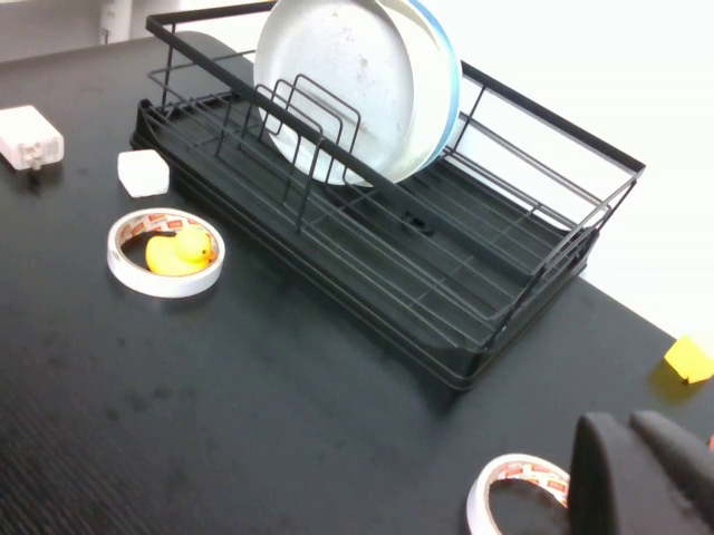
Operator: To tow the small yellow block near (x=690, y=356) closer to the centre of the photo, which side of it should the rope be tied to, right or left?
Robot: left
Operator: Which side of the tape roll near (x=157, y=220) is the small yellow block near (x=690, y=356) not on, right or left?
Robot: left
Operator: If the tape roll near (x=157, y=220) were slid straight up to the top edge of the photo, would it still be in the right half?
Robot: no
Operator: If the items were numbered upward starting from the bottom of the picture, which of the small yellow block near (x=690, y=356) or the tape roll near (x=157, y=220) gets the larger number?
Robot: the tape roll
